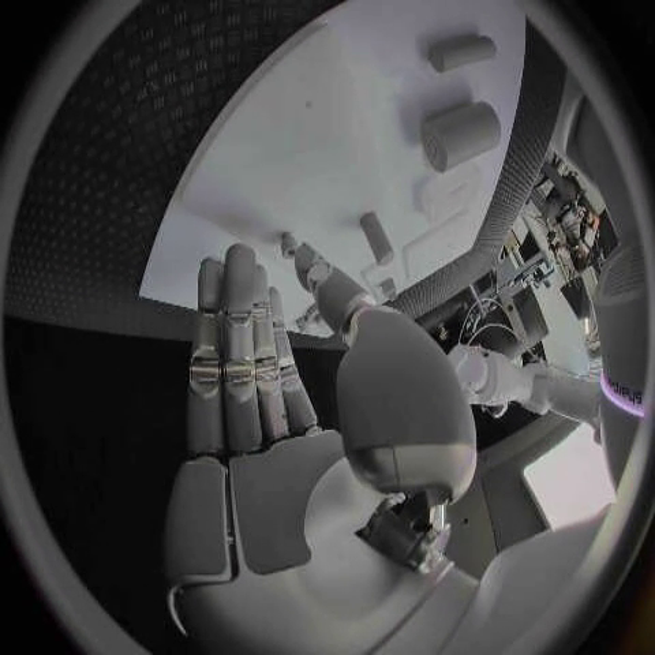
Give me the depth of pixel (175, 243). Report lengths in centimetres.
approximately 11.0 centimetres
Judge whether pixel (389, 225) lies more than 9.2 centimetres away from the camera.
yes
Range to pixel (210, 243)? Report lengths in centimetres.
approximately 12.5 centimetres
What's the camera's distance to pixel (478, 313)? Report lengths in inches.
approximately 39.0 inches
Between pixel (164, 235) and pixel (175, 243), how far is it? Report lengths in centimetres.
approximately 1.1 centimetres
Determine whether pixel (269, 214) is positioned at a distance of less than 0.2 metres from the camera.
yes
